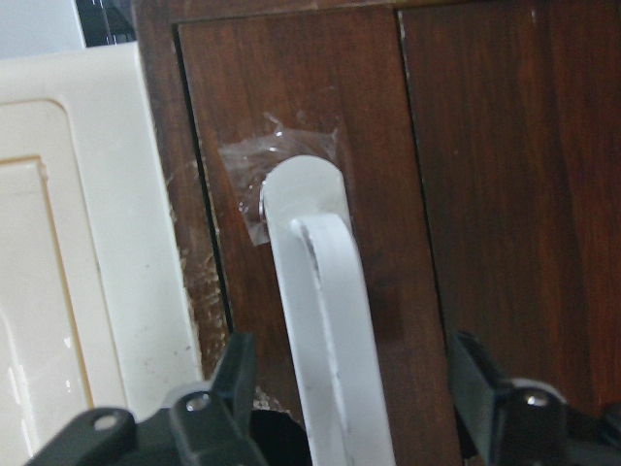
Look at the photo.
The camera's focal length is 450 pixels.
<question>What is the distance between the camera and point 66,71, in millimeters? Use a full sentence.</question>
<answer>Point 66,71 lies at roughly 168 mm from the camera.</answer>
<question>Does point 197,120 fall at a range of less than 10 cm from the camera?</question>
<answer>no</answer>
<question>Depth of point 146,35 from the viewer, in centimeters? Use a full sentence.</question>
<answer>The camera is separated from point 146,35 by 16.3 cm.</answer>
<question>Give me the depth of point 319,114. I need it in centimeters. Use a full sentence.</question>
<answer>The camera is separated from point 319,114 by 17.4 cm.</answer>
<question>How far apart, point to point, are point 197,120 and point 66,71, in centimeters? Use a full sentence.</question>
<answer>Between point 197,120 and point 66,71, the distance is 5.2 cm.</answer>
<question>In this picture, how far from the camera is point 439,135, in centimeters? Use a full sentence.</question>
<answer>The depth of point 439,135 is 18.2 cm.</answer>
